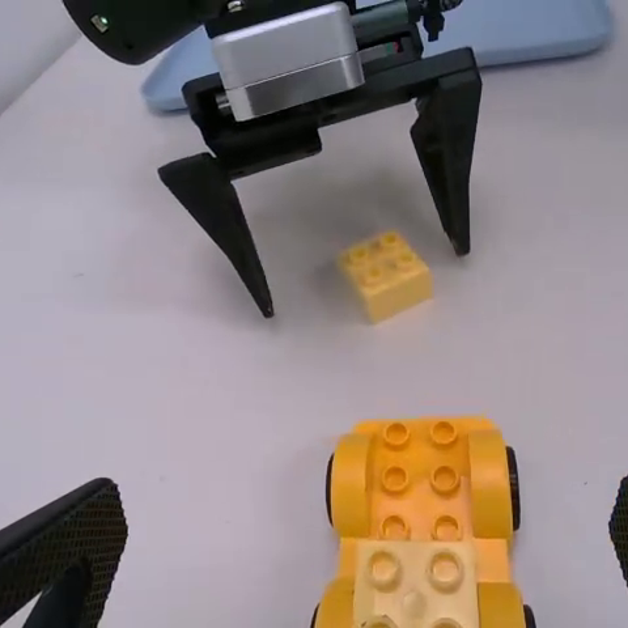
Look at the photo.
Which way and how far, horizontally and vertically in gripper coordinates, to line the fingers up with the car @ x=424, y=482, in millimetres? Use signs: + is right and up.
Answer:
(18, -48)
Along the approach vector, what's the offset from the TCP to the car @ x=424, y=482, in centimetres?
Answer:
5.6
